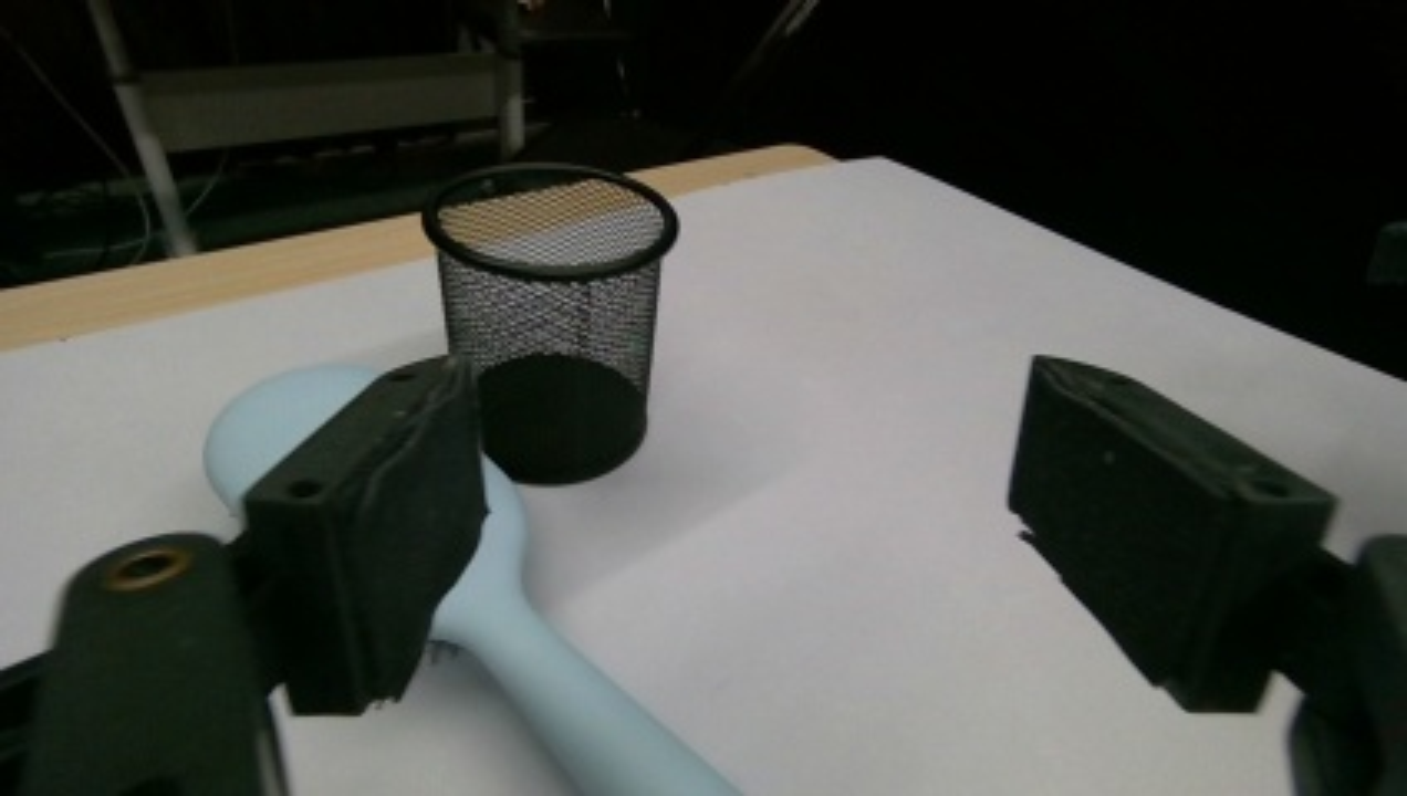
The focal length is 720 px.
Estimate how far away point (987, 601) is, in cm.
26.9
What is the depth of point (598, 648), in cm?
23.3
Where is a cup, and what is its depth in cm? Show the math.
Pixel: (555, 233)
Edges: (549, 164), (549, 482)
Size in pixels = 482 − 164 = 318 px
Physical size ≈ 12.7 cm
Depth = focal length × physical size / size in pixels = 720 × 12.7 / 318 = 28.8 cm
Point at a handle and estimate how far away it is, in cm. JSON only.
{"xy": [622, 754], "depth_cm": 18.0}
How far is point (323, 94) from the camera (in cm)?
144.6
